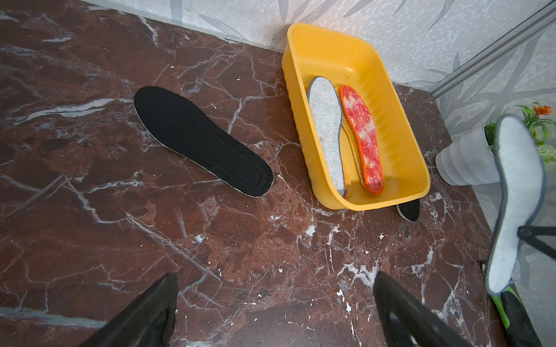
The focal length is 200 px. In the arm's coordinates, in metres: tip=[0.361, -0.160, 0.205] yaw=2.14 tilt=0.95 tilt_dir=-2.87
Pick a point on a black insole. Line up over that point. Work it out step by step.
Black insole: pixel (174, 121)
Going straight down, the gripper lands at: (222, 271)
Gap right in the image: about -0.092 m
Gap up in the image: about 0.193 m
Image right, in the arm's axes = (cos(yaw), sin(yaw)) = (cos(2.14), sin(2.14)) = (-0.539, 0.842)
Image up, in the arm's axes = (-sin(yaw), cos(yaw)) = (-0.842, -0.539)
Move = gap right * image right + gap up * image up = -0.092 * (-0.539, 0.842) + 0.193 * (-0.842, -0.539) = (-0.113, -0.181) m
Target = tip + move = (0.361, -0.160) + (-0.113, -0.181) = (0.248, -0.341) m
Length of the move = sqrt((-0.113)^2 + (-0.181)^2) = 0.213 m
Lined up before moving (within 0.02 m)? 0.213 >= 0.02, so no
